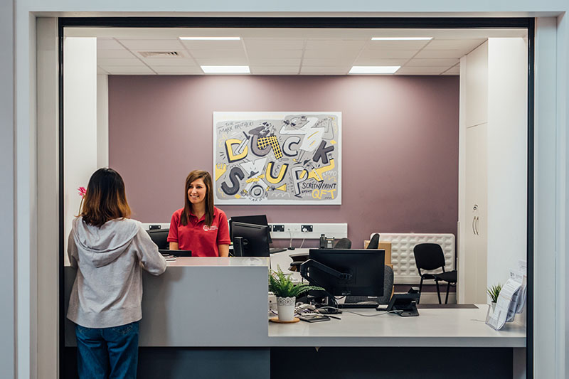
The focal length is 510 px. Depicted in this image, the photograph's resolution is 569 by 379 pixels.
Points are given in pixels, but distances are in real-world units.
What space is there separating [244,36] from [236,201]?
13.1 ft

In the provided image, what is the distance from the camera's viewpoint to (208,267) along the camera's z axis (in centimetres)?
270

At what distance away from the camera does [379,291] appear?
3264 millimetres

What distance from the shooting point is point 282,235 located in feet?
22.0

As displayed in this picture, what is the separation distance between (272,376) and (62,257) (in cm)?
136

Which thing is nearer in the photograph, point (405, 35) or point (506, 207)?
point (405, 35)

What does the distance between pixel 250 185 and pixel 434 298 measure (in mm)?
2841

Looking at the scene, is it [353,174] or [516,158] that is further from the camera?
[353,174]

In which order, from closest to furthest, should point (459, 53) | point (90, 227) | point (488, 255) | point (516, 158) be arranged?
point (90, 227)
point (516, 158)
point (488, 255)
point (459, 53)

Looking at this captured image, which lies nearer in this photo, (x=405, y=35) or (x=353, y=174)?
(x=405, y=35)

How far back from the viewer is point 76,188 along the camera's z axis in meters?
3.28

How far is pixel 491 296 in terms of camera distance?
3324 millimetres

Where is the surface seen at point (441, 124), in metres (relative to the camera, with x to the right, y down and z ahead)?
(2.07, -0.86, 6.77)

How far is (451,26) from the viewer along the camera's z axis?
2.67 m

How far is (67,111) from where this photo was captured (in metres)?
3.25

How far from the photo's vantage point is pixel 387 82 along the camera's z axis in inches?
266

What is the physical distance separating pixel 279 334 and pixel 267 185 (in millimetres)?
4043

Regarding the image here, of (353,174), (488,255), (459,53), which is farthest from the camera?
(353,174)

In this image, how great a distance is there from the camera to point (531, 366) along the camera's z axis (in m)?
2.70

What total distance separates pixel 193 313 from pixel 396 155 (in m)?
4.65

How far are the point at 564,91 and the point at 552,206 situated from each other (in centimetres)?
58

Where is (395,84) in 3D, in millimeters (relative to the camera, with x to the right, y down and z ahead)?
(1460, -1380, 6770)

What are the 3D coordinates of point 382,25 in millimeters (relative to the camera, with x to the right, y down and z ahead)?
(509, -855, 2668)
